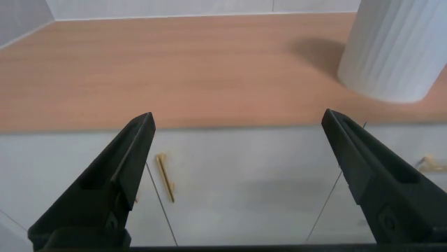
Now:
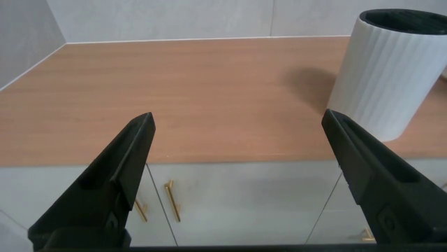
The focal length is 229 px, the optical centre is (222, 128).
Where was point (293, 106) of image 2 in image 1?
[300, 71]
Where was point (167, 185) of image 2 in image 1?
[158, 157]
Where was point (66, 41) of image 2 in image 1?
[55, 18]
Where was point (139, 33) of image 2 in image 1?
[133, 10]
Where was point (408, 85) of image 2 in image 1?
[441, 27]
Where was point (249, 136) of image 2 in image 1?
[251, 100]
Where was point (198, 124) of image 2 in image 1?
[193, 88]
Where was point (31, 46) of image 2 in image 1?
[14, 18]
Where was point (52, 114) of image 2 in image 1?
[31, 82]
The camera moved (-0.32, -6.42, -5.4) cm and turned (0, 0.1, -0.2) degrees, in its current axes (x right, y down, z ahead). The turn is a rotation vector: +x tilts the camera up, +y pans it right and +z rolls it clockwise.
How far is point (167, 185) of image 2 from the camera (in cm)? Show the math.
In image 1: (158, 157)
Lens distortion: small
With the camera's turn undone = (158, 157) rotated by (0, -0.1, 0.2) degrees = (157, 157)
Parallax in y = 157 - 185 = -28 px
Pixels from centre = 157 - 128 = 29 px
Depth = (focal length * move down - pixels from centre * move ahead) / parallax = (229 * (-6.42) - 29 * (-5.4)) / (-28) = (-1470.18 - (-156.6)) / (-28) = -1313.58 / (-28) = 46.9 cm
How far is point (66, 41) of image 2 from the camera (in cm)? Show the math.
In image 1: (55, 18)
Lens distortion: small
With the camera's turn undone = (55, 18) rotated by (0, -0.1, 0.2) degrees = (55, 17)
Parallax in y = 17 - 41 = -24 px
Pixels from centre = 17 - 128 = -111 px
Depth = (focal length * move down - pixels from centre * move ahead) / parallax = (229 * (-6.42) - (-111) * (-5.4)) / (-24) = (-1470.18 - 599.4) / (-24) = -2069.58 / (-24) = 86.2 cm
